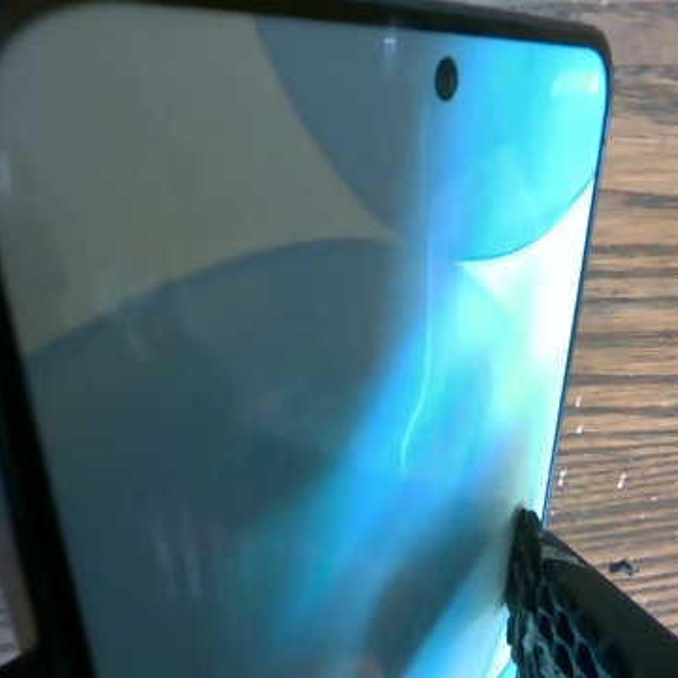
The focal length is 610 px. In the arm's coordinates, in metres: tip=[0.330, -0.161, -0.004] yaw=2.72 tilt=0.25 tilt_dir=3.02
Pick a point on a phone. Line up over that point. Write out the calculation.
Phone: pixel (262, 189)
Going straight down, the gripper lands at: (367, 558)
Gap right in the image ≈ -0.013 m
Gap up in the image ≈ 0.057 m
Image right, in the arm's axes = (cos(yaw), sin(yaw)) = (cos(2.72), sin(2.72)) = (-0.912, 0.409)
Image up, in the arm's axes = (-sin(yaw), cos(yaw)) = (-0.409, -0.912)
Move = gap right · image right + gap up · image up = -0.013 · (-0.912, 0.409) + 0.057 · (-0.409, -0.912) = (-0.011, -0.057) m
New position = tip + move = (0.330, -0.161) + (-0.011, -0.057) = (0.319, -0.218) m
Distance to move = √((-0.011)² + (-0.057)²) = 0.058 m
Lined up before moving (within 0.02 m)? 0.058 ≥ 0.02, so no
